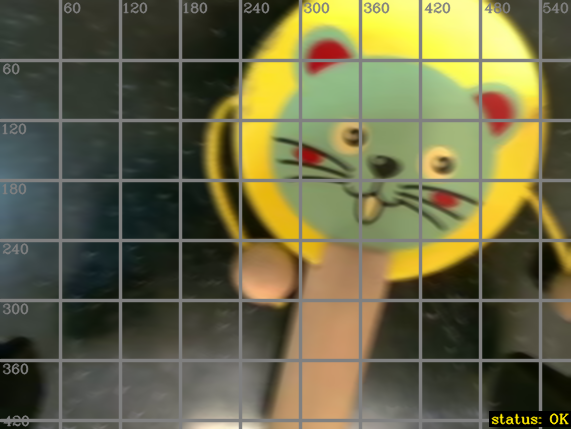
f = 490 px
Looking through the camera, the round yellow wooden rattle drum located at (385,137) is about 8.3 cm away.
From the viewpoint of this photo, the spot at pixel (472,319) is 10.4 cm away.
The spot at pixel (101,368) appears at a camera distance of 10.9 cm.
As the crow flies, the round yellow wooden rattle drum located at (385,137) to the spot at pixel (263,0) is 3.2 cm.
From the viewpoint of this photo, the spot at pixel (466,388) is 11.0 cm away.
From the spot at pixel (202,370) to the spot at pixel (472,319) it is 5.9 cm.
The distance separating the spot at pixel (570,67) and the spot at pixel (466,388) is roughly 6.9 cm.
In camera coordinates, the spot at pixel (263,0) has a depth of 8.4 cm.
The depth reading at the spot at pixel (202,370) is 10.8 cm.
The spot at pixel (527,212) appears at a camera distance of 9.6 cm.
